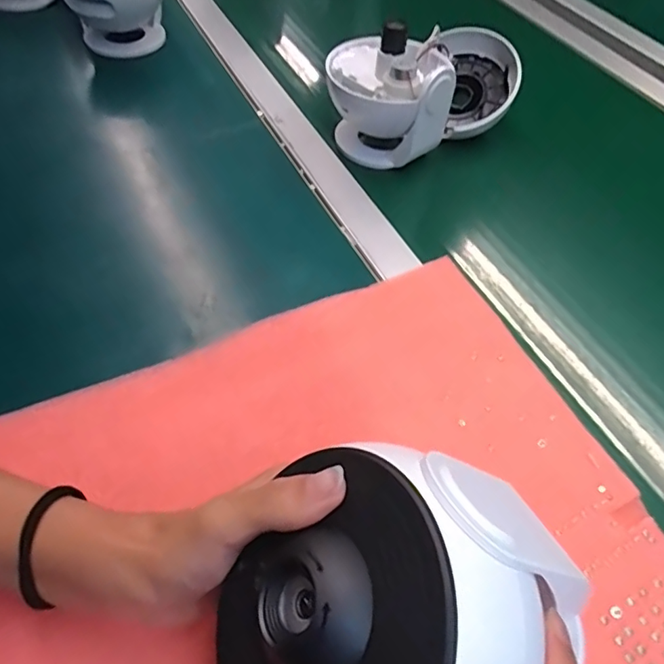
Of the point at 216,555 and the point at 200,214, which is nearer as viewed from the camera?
the point at 216,555

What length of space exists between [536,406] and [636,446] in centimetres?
7.4

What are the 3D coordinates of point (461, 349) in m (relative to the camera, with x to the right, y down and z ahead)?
(0.093, 0.013, 0.381)

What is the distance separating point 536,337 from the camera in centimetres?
40.7

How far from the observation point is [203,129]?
57.6cm

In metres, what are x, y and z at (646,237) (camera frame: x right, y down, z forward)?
(0.355, -0.107, 0.598)

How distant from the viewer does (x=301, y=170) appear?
501mm

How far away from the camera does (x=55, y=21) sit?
0.676 meters

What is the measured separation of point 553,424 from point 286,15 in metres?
0.779

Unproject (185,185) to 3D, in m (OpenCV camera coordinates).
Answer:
(-0.161, -0.161, 0.583)

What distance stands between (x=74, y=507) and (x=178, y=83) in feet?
1.718

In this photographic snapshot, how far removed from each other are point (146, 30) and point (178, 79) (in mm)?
79

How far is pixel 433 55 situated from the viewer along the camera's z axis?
515mm

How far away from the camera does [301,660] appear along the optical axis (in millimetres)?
162

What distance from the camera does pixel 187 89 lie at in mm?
600

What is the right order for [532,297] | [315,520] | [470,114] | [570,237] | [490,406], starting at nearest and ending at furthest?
1. [315,520]
2. [490,406]
3. [532,297]
4. [470,114]
5. [570,237]

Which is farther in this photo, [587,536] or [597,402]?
[597,402]

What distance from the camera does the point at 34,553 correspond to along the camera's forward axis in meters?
0.224

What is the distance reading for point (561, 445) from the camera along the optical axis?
1.092 ft

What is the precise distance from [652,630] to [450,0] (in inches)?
46.50

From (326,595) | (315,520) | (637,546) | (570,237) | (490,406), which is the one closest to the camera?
(326,595)

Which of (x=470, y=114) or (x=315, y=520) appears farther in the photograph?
(x=470, y=114)

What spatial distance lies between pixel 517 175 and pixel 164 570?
521 millimetres
